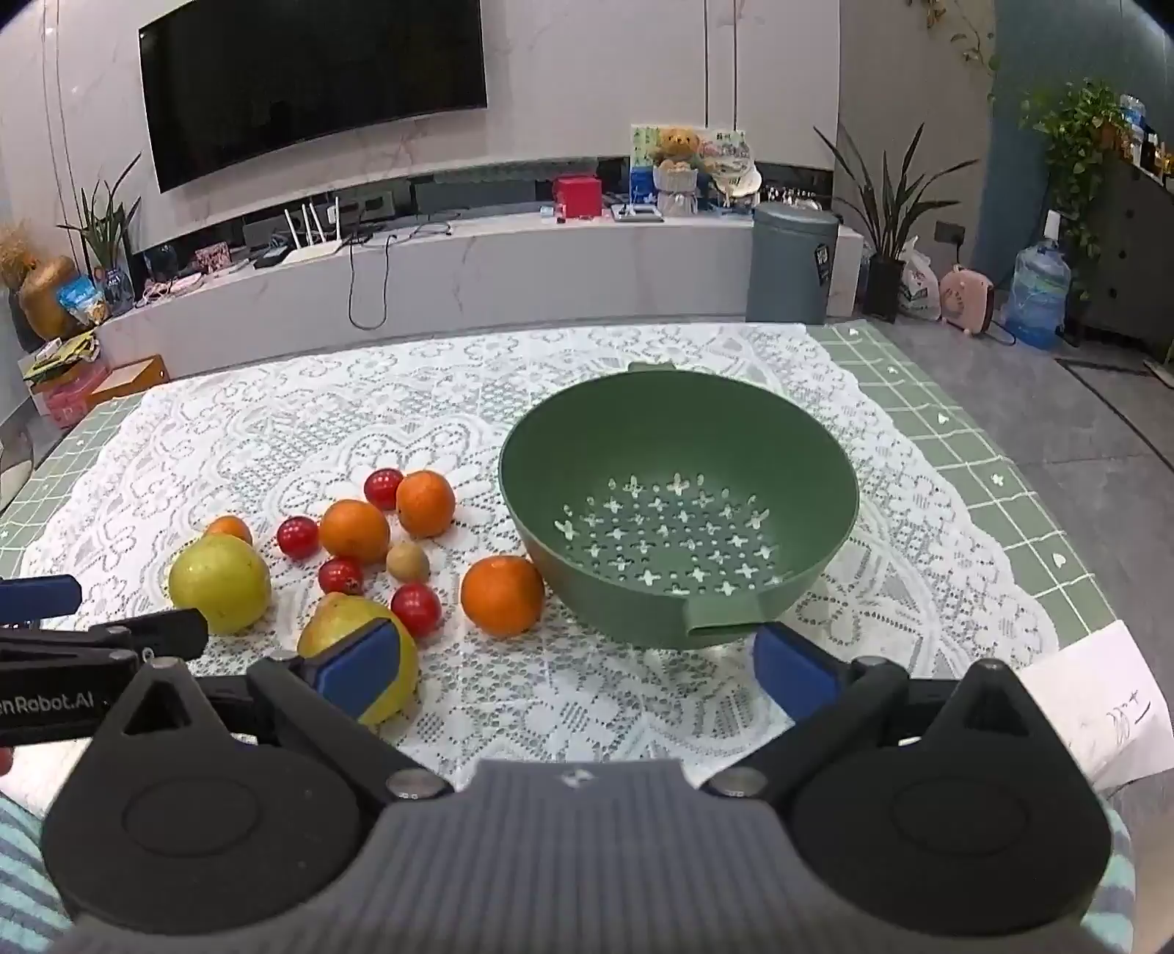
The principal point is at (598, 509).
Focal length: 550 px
### Assuming the axes x right, y down, z forward, what is the location of the green colander in centimeters relative to the camera?
[7.0, 0.7, 38.0]

